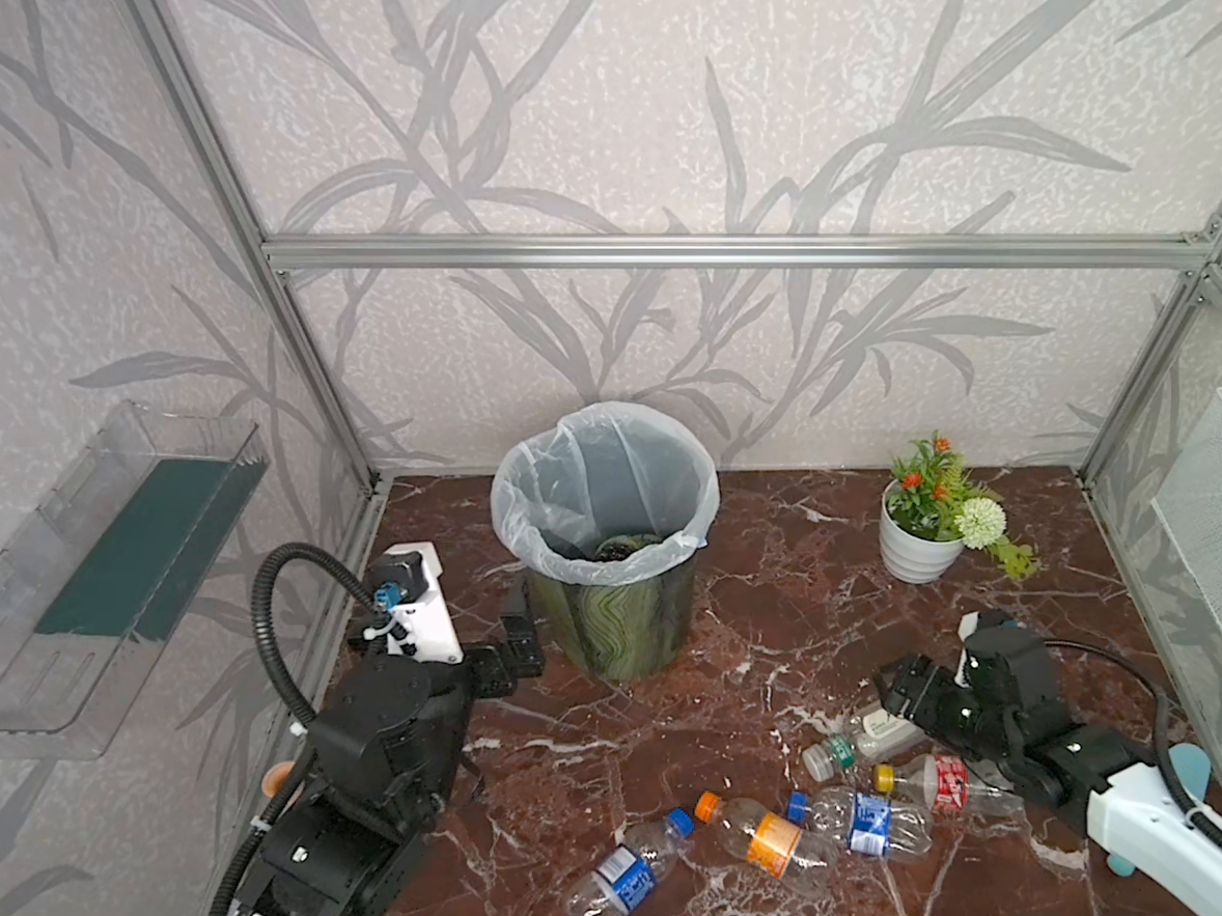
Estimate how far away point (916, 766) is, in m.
0.893
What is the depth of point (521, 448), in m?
0.891
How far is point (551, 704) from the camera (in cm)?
97.5
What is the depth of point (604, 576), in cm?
77.9
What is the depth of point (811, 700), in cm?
97.8
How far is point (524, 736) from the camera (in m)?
0.947
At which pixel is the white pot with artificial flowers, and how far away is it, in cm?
(934, 506), 99.5 cm
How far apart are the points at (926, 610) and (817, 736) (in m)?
0.256
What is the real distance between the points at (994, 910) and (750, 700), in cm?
35.3
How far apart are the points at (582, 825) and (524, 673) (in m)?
0.337
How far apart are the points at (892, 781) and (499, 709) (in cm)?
48.7
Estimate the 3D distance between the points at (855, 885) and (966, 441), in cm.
72.5
